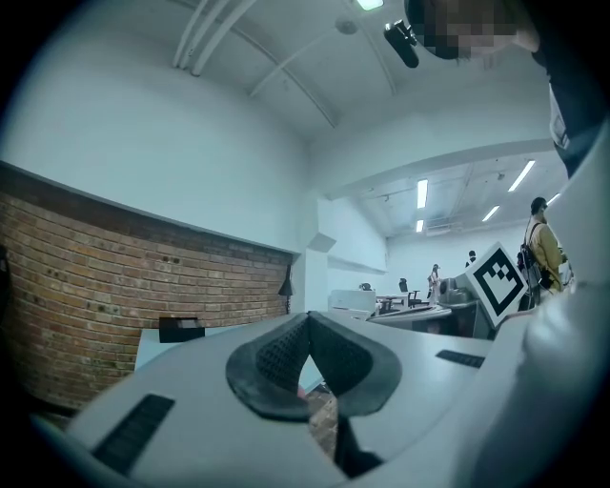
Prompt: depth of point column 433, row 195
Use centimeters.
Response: 273.9

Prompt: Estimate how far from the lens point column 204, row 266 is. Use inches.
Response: 34.7

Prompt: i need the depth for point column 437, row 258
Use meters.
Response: 3.796

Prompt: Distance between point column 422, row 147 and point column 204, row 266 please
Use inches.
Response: 83.0

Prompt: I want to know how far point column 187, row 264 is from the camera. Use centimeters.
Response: 79.1

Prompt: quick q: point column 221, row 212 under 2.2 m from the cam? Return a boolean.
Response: True

